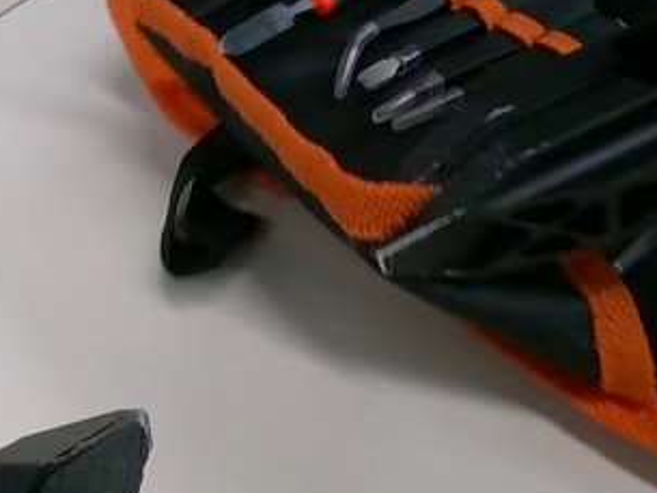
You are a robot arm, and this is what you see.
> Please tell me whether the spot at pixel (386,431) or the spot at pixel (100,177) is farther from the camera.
the spot at pixel (100,177)
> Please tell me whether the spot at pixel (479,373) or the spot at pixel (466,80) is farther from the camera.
the spot at pixel (466,80)
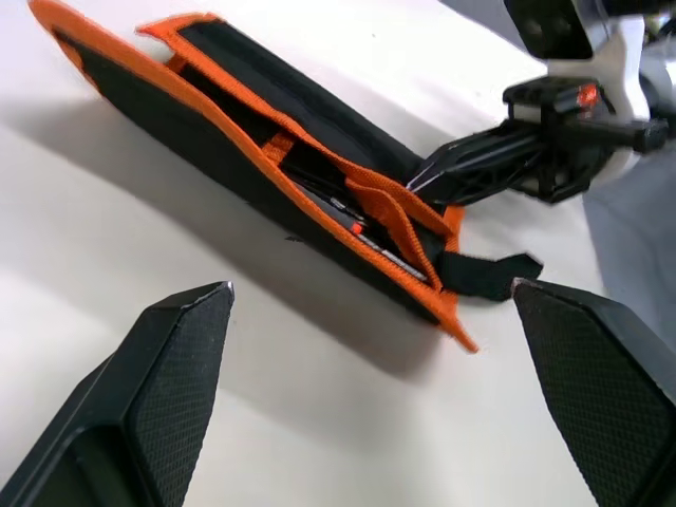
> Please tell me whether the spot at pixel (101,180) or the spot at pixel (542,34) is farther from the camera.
the spot at pixel (542,34)
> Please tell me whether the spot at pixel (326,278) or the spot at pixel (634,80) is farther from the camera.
the spot at pixel (634,80)
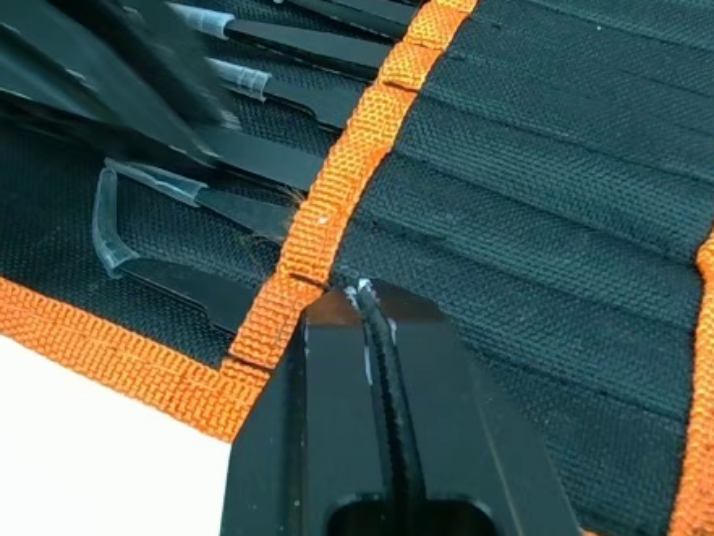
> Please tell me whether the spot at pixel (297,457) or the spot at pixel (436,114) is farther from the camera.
the spot at pixel (436,114)
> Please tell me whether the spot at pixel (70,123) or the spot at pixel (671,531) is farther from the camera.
the spot at pixel (70,123)
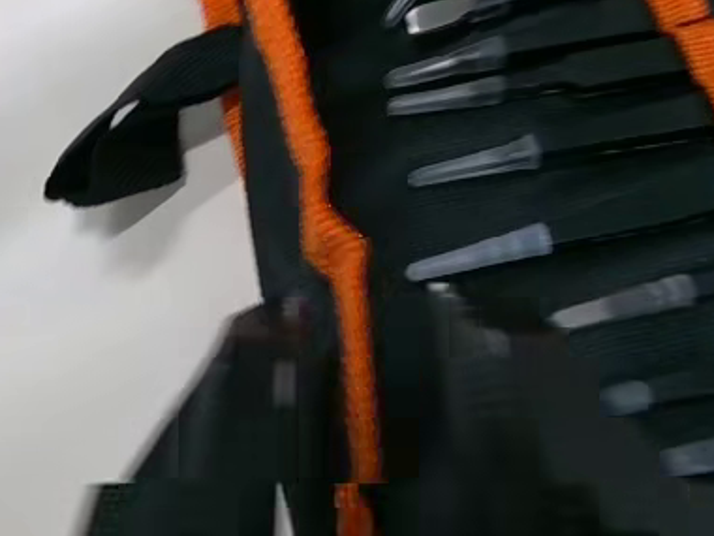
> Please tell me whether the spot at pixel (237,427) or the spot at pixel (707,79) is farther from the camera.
the spot at pixel (707,79)
